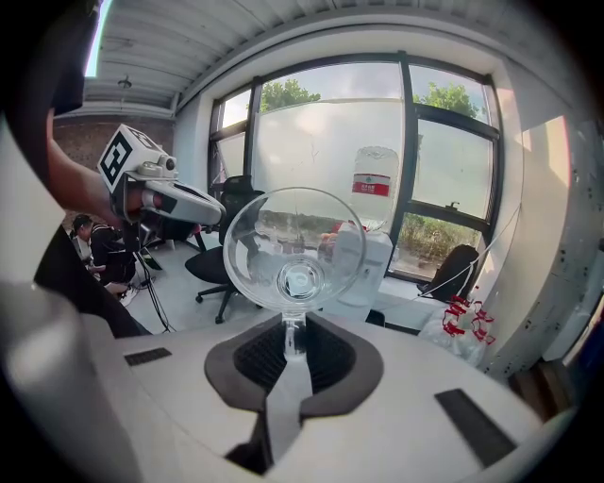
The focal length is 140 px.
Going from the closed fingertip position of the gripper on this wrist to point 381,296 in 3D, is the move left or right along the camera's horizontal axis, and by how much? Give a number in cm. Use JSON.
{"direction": "right", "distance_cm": 64.6}

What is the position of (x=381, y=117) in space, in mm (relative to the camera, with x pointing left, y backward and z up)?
(-719, -945, 1098)

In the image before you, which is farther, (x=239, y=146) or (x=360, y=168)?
(x=239, y=146)

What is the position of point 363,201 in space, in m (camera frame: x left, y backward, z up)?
(-0.327, -0.703, 0.199)

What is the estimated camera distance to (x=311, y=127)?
1.247m

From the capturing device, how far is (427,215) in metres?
0.965

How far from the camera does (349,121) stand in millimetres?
1077

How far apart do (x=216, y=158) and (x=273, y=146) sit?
4.126 ft

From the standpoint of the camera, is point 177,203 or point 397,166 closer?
point 177,203

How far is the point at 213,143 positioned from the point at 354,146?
7.286ft

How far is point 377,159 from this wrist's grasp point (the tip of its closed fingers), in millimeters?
792

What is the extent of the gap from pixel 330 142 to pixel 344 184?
0.441 m

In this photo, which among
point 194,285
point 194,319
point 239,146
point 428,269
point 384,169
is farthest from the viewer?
point 239,146

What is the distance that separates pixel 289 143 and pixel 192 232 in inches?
63.14

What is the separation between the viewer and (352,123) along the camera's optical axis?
1.073m

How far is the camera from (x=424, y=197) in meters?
0.960

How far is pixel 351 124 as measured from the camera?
108.3cm

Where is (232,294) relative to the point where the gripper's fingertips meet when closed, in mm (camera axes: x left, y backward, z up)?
(702, -1206, -520)

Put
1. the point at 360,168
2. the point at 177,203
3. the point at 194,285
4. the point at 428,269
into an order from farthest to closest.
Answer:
the point at 194,285 → the point at 428,269 → the point at 360,168 → the point at 177,203

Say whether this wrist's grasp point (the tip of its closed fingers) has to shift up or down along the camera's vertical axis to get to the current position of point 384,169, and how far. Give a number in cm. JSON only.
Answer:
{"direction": "up", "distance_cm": 40.5}

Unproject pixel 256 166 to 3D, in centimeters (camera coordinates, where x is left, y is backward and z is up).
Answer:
(58.8, -166.1, 93.1)

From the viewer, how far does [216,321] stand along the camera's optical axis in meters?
0.953

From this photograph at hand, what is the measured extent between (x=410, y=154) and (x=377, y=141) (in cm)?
31.7

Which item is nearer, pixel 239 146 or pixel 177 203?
pixel 177 203

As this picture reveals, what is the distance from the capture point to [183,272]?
152.7 centimetres

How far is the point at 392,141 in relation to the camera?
0.980 m

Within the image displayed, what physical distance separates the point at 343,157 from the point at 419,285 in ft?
4.577
